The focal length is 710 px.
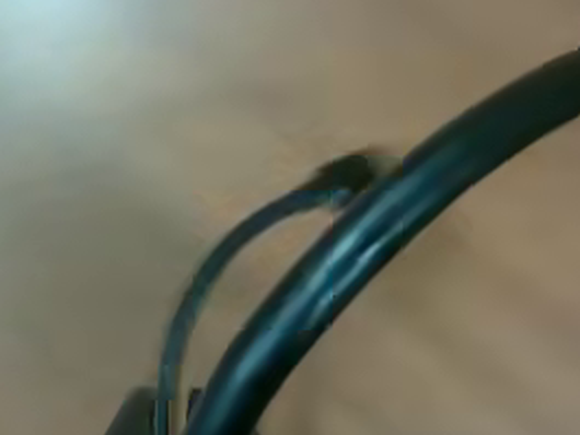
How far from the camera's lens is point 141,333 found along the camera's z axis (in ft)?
0.837

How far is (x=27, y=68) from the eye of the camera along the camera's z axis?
0.841 ft

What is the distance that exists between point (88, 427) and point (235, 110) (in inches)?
4.98

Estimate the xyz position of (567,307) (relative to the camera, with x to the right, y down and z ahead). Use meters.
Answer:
(0.091, 0.029, 0.255)

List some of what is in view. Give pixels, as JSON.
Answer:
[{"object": "cable", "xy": [480, 119]}]

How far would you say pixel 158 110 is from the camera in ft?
0.841

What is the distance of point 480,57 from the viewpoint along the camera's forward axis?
256mm

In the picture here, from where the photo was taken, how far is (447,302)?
255mm

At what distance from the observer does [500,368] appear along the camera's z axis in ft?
0.837

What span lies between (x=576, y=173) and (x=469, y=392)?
8.2 centimetres

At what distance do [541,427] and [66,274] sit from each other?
0.171 metres

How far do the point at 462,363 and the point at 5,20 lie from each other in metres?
0.208

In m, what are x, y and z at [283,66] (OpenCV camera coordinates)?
(-0.003, -0.055, 0.256)

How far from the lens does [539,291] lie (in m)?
0.255

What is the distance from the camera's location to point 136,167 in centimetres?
25.6
